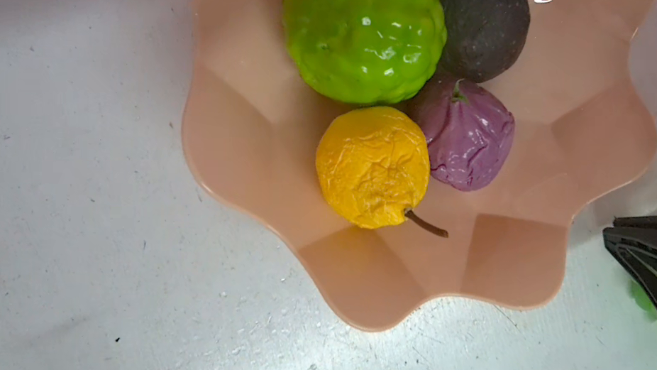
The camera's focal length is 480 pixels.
> Suppose a tracker confused the two and placed the purple bumpy ball at (467, 135) at the bumpy lime-green plastic ball at (360, 22)'s location. In the image, is its error toward the right or left?
left
> Suppose the picture is rotated 270 degrees counterclockwise. Is the purple bumpy ball at (467, 135) then in the bottom or top half?
bottom
